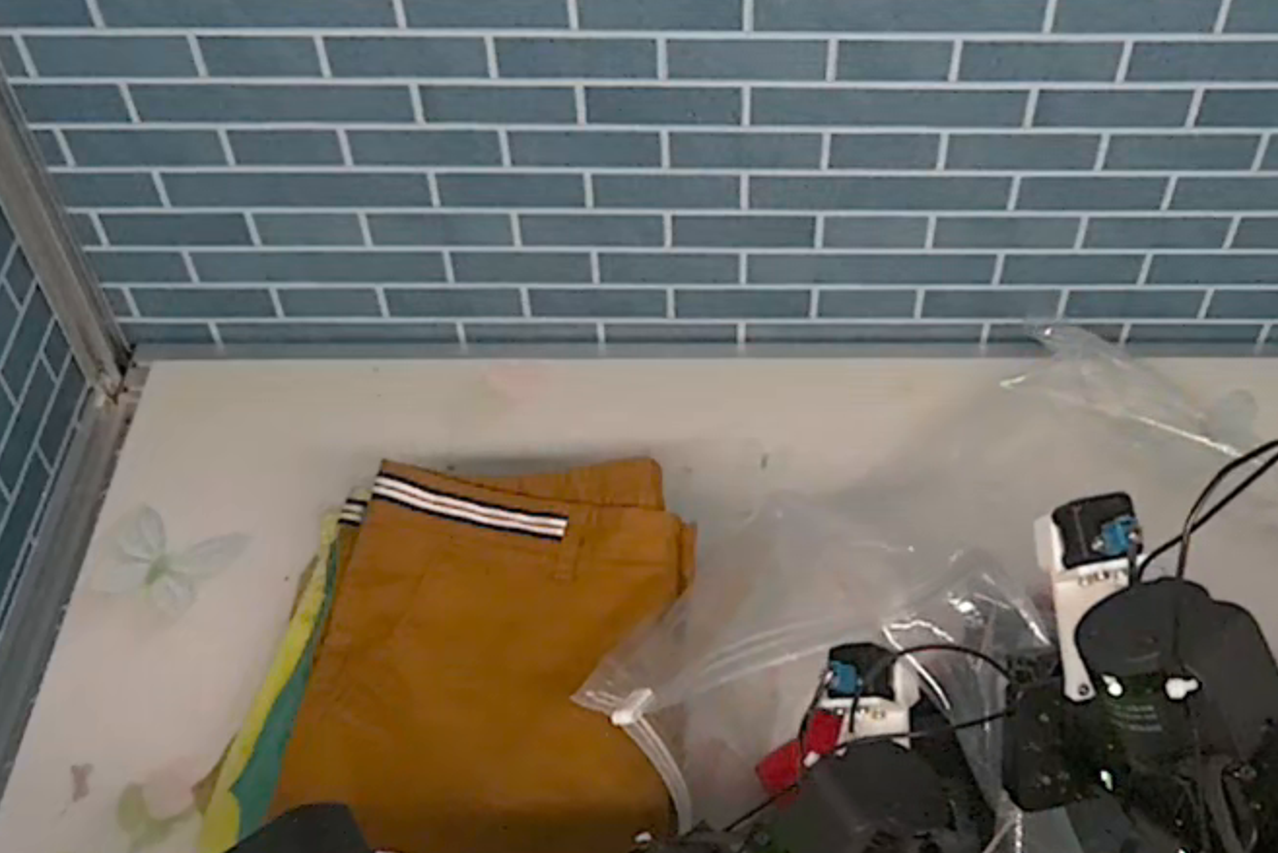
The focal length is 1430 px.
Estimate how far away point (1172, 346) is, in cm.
128.5
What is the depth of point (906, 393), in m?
1.220
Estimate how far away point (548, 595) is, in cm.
92.9
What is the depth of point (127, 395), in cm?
122.6
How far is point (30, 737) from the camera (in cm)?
99.5
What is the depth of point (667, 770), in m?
0.797
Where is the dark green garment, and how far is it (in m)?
(253, 811), 0.874 m
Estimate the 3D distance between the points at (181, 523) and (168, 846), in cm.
28.0
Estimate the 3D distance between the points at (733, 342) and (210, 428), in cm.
45.0
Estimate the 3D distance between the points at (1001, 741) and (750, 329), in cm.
63.4
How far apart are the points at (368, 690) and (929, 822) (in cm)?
39.3
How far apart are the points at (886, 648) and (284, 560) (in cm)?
51.6
